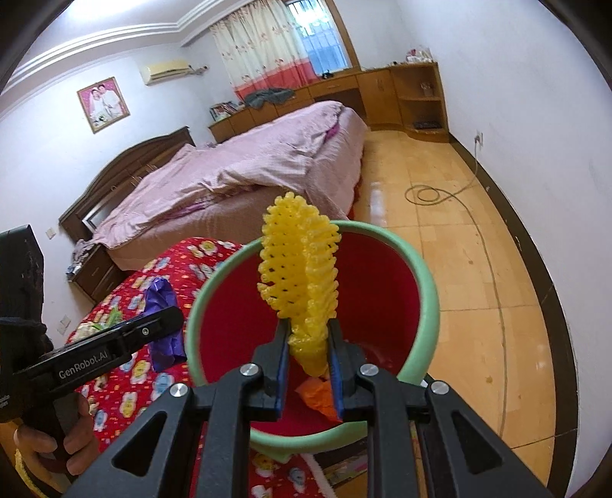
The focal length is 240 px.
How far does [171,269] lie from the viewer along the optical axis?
0.382m

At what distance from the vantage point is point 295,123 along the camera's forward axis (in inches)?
52.51

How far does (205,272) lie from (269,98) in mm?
3063

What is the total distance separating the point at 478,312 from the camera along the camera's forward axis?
2.147ft

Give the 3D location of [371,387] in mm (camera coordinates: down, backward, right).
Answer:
(41, -71, 22)

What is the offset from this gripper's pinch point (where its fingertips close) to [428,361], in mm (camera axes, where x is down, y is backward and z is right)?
(25, 0, 78)

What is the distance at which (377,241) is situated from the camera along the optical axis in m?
0.234

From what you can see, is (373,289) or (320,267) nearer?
(320,267)

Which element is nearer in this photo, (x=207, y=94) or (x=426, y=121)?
(x=426, y=121)

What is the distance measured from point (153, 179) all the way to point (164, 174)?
13.4 cm

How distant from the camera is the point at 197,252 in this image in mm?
441

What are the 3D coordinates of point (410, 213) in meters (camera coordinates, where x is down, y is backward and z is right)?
(-0.283, -1.160, 0.562)

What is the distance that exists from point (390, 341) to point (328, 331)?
27.0 cm

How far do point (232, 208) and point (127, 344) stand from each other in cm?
80.5

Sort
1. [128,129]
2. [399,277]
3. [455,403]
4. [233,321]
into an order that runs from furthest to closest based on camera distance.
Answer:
1. [128,129]
2. [233,321]
3. [399,277]
4. [455,403]

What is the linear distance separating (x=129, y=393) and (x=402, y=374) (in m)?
0.310

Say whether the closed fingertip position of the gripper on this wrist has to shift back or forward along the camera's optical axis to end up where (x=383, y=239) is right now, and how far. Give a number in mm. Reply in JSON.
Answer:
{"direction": "forward", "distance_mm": 96}

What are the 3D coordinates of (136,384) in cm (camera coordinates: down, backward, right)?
(14.8, -20.8, -21.3)

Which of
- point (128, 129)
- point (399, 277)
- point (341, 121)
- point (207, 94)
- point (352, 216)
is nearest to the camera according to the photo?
point (399, 277)

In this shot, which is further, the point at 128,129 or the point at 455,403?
the point at 128,129

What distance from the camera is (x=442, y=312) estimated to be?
0.720m

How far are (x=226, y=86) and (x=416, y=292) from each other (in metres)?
4.043

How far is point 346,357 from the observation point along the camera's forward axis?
8.6cm

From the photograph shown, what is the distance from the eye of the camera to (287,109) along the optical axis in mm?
2567

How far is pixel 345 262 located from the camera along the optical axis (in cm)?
29.1

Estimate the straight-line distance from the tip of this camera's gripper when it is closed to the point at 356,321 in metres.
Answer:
0.247

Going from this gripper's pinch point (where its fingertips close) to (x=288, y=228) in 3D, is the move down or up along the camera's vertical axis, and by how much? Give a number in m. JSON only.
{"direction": "up", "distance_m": 0.054}
